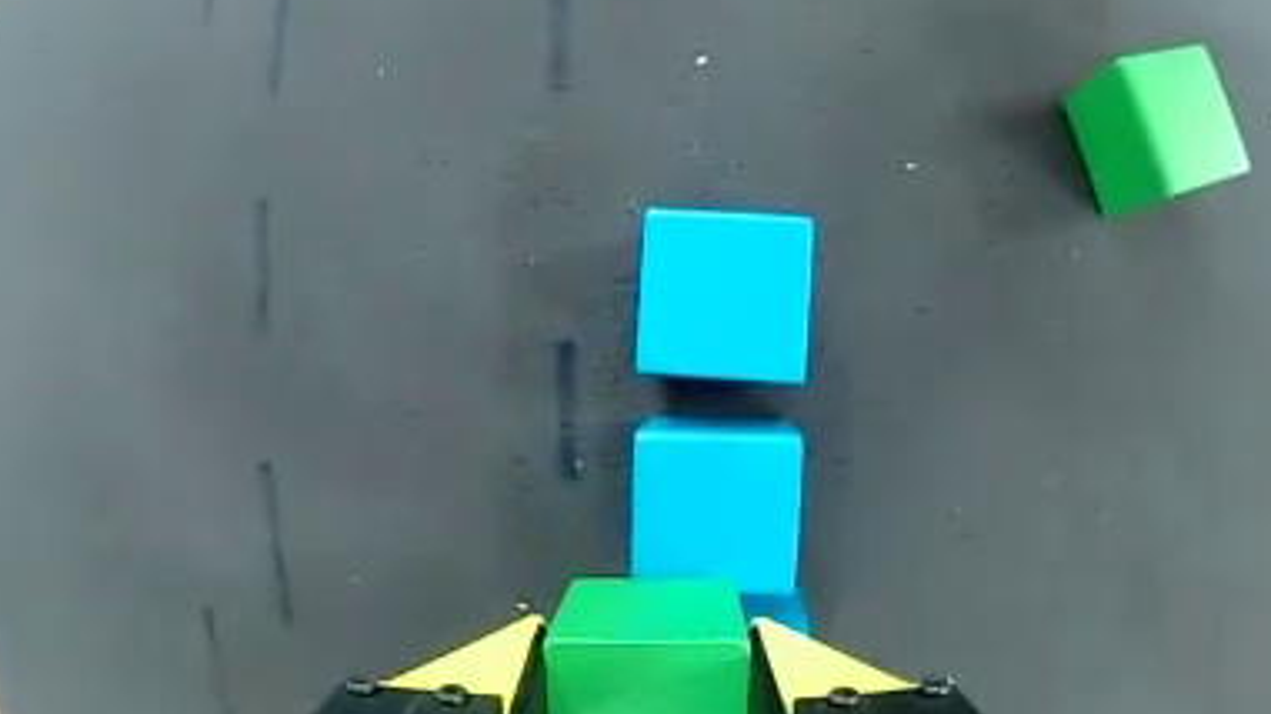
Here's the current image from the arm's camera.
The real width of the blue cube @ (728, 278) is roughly 3 cm.
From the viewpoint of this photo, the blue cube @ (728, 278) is 12 cm away.
